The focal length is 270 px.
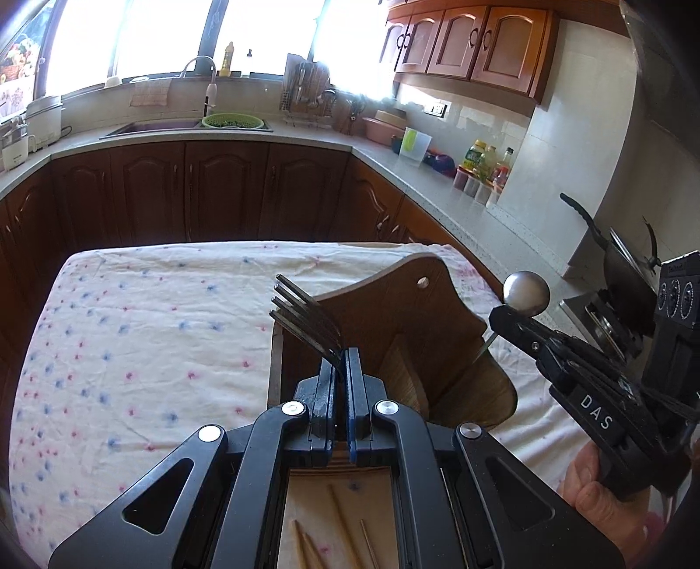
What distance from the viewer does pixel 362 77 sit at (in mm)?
1403

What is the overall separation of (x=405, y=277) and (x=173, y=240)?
4.141ft

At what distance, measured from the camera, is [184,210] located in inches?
40.08

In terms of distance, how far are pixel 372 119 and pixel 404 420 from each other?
1657 mm

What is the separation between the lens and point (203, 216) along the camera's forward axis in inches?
42.34

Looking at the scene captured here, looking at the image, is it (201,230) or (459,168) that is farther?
(201,230)

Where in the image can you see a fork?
(306, 322)

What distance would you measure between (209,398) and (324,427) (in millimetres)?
194

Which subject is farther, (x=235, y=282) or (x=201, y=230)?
(x=201, y=230)

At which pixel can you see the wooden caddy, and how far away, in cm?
(393, 333), 15.5 cm

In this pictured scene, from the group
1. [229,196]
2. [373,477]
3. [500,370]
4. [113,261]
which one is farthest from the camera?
[229,196]

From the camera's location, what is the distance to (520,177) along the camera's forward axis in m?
0.681

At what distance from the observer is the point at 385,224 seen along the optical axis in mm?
889

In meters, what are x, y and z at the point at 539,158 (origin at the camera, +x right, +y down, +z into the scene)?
(0.638, -0.407, 0.599)

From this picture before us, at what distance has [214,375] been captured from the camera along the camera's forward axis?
237 mm

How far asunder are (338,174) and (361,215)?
0.274 m

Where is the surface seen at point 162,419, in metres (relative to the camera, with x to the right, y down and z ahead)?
(-0.157, 0.119, 0.185)

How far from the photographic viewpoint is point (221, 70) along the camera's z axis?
1.025 meters

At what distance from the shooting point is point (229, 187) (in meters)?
1.034
